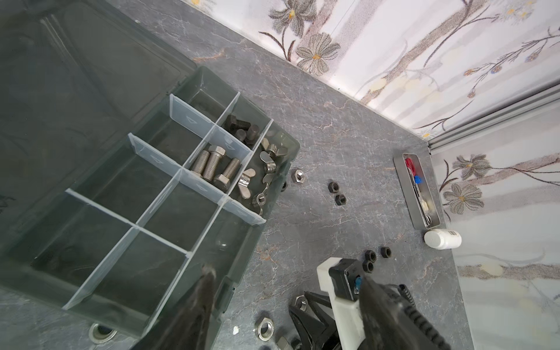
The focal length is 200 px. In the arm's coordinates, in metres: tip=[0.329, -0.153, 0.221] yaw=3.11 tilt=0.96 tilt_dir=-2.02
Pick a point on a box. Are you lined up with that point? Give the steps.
Box: at (239, 260)
Where the gripper would land, going straight down: (205, 267)
Gap right in the image ~ 0.043 m
Gap up in the image ~ 0.007 m
Image right, in the arm's axes = (cos(yaw), sin(yaw)) = (cos(3.11), sin(3.11)) = (-1.000, 0.032)
Image up, in the arm's axes = (-sin(yaw), cos(yaw)) = (-0.032, -1.000)
Move = gap right * image right + gap up * image up = 0.043 * (-1.000, 0.032) + 0.007 * (-0.032, -1.000) = (-0.043, -0.006) m
Target = tip + move = (0.329, -0.153) + (-0.043, -0.006) = (0.286, -0.159) m
Distance to move = sqrt((-0.043)**2 + (-0.006)**2) = 0.043 m
Lined up (within 0.02 m)? 0.043 >= 0.02, so no
